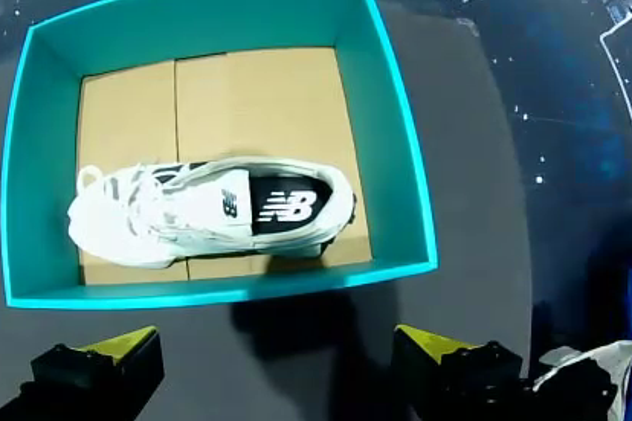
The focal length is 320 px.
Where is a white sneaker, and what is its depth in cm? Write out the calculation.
Pixel: (211, 209)
Edge pixels: (207, 161), (214, 256)
Size in the image = √((214 − 207)² + (256 − 161)²) = 95 px
Real size ≈ 8.0 cm
Distance from the camera = focal length × real size / size in the image = 320 × 8.0 / 95 = 26.9 cm
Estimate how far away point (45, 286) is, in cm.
26.6
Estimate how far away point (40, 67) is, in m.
0.264
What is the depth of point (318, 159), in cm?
37.3
